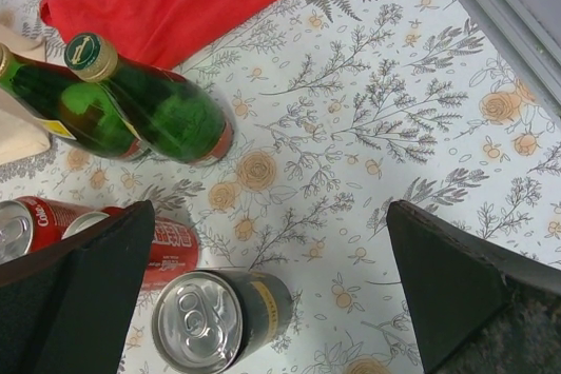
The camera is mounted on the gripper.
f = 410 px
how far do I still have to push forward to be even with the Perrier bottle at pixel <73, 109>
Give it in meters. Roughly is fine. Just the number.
0.15

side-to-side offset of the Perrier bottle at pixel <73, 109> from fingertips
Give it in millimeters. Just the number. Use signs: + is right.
-157

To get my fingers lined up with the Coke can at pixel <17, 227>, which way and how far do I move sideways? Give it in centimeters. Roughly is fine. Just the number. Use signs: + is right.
-19

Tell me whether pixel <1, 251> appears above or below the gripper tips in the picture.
below

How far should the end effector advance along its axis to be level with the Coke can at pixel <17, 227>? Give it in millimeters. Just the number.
74

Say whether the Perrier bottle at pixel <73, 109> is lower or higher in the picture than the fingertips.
higher

